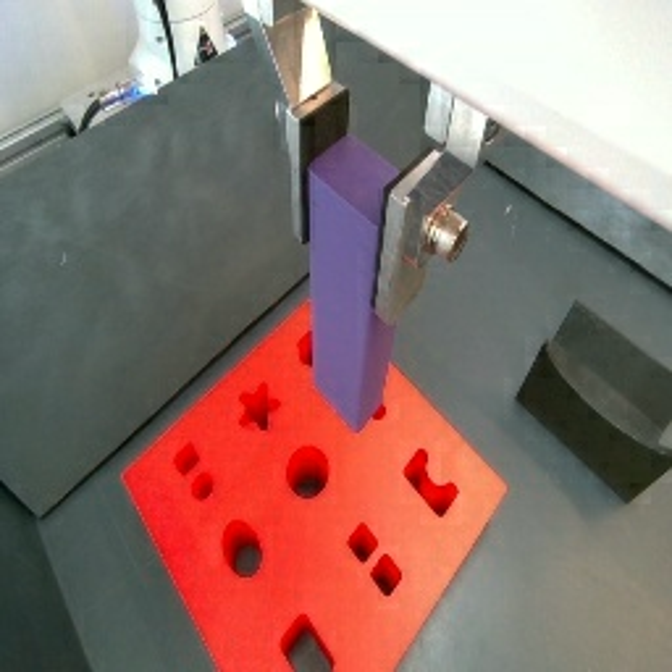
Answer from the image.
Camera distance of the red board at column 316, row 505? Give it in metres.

~0.331 metres

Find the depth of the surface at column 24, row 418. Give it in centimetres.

~36.3 centimetres

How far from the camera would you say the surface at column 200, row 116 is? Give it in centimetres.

~42.8 centimetres

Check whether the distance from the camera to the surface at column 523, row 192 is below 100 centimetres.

yes

